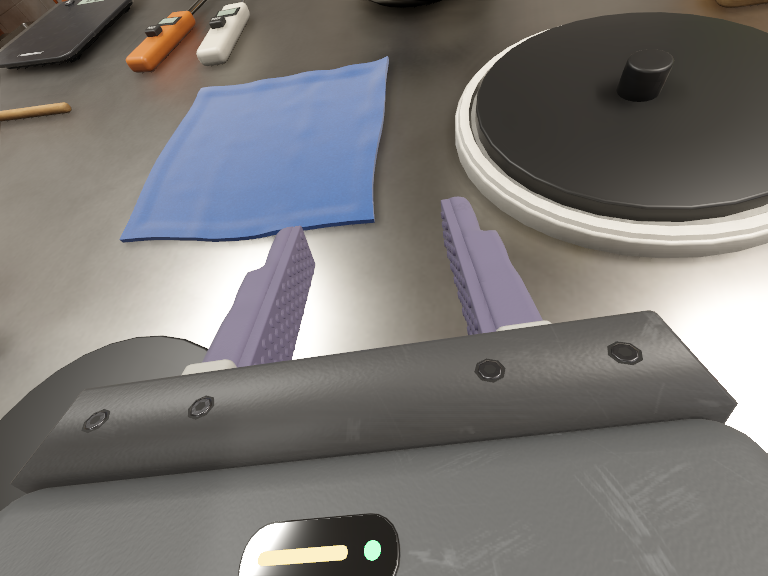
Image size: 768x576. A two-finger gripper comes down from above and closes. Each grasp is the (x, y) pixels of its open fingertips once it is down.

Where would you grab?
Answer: [[603, 80], [680, 88]]

